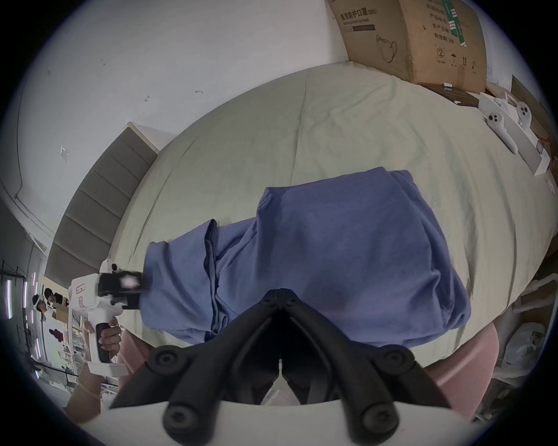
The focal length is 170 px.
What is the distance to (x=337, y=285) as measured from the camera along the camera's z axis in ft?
0.42

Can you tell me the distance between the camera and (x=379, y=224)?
5.35 inches

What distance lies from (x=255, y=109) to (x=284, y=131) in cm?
26.8

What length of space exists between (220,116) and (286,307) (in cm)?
81.6

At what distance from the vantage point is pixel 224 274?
0.582 ft

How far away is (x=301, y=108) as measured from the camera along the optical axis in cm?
35.2

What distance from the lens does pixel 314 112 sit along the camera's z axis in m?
0.32

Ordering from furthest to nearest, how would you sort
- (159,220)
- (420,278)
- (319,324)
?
(159,220)
(420,278)
(319,324)

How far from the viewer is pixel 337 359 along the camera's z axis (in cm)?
4.4

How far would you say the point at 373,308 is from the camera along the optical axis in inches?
4.31

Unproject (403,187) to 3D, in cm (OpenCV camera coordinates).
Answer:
(13.3, -3.8, 14.1)

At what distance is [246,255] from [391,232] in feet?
0.49

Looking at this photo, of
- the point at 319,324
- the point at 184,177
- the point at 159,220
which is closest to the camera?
the point at 319,324

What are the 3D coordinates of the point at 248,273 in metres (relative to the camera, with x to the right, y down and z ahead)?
(-0.032, 0.052, 0.167)

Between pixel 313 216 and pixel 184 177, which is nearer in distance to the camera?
pixel 313 216

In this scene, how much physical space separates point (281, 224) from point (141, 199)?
28.81 inches

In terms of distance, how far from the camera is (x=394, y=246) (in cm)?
12.2

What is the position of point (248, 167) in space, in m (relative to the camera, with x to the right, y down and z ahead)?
(-0.058, -0.106, 0.298)

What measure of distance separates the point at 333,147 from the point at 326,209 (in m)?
0.14

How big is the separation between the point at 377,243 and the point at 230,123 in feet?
1.88

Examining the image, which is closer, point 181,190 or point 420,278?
point 420,278

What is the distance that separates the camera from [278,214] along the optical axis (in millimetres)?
183
